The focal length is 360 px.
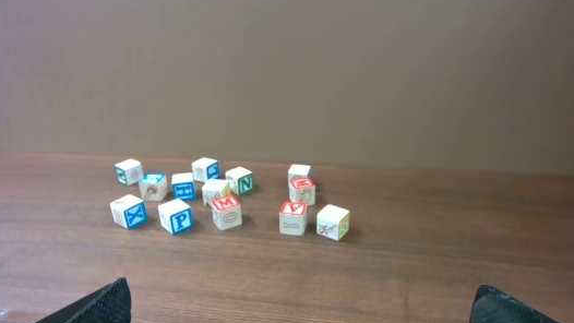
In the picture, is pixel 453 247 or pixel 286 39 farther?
pixel 286 39

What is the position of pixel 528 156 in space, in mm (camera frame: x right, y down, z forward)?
(404, -8, 571)

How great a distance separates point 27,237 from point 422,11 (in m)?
0.610

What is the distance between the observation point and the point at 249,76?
23.20 inches

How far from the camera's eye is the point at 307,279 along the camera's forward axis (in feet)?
1.200

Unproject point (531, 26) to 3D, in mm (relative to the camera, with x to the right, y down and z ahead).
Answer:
(351, -193, 494)

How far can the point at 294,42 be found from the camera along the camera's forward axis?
55.5 cm

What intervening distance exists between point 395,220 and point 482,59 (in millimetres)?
284

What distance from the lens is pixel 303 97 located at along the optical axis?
0.590 metres

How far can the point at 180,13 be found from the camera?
563 millimetres

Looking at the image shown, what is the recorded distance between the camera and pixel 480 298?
8.8 centimetres

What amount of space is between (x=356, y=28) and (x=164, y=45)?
0.309 metres

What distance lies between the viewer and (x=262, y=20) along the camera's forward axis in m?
0.549

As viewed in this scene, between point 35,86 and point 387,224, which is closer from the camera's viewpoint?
point 387,224

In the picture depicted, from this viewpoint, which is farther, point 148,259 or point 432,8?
point 432,8

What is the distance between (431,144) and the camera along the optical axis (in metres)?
0.590

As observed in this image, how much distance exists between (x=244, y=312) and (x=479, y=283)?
9.42 inches

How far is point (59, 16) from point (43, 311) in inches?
18.88

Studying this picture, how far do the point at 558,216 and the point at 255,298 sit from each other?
418 millimetres

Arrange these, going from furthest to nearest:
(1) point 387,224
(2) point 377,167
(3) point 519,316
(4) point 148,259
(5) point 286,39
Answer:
(2) point 377,167 → (5) point 286,39 → (1) point 387,224 → (4) point 148,259 → (3) point 519,316

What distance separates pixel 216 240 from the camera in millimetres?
433

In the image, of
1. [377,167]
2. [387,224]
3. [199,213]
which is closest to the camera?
[387,224]

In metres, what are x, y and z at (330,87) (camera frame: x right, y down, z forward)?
(0.071, -0.119, 0.576)
